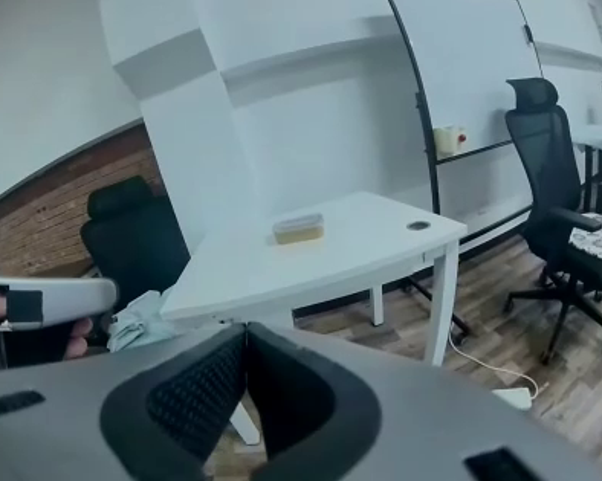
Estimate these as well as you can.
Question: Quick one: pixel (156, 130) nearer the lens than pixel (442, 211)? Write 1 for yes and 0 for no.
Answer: 1

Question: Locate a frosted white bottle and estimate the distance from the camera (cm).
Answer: frosted white bottle not visible

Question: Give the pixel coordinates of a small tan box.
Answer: (298, 226)

